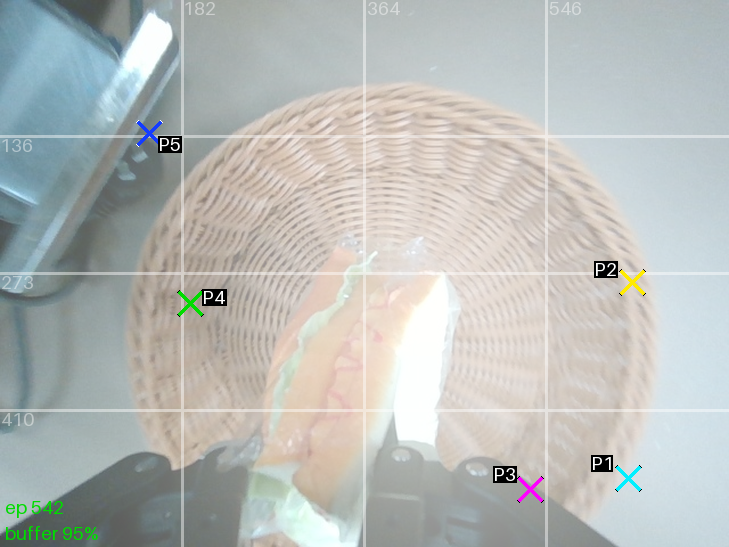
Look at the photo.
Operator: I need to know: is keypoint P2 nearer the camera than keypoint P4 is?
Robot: yes
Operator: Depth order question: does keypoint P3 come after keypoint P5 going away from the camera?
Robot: no
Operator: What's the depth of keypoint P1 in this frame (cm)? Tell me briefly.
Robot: Keypoint P1 sits about 30.3 cm away.
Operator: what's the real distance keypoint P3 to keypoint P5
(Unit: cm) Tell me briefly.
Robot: About 29.7 cm.
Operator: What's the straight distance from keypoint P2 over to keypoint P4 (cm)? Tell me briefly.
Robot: Around 25.1 cm, point to point.
